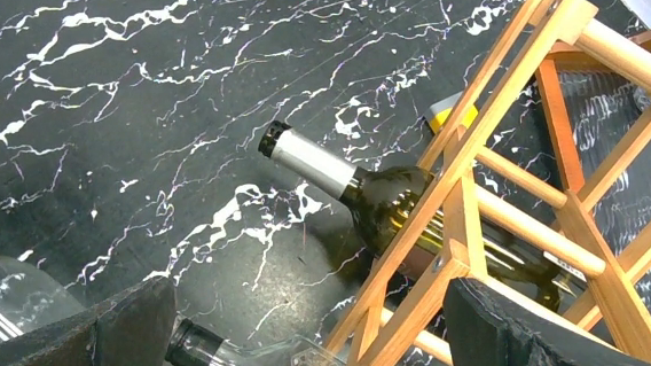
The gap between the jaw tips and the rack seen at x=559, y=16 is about 0.192 metres.
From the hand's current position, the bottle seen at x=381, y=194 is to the right.
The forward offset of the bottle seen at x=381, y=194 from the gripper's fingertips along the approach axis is 0.159 metres.
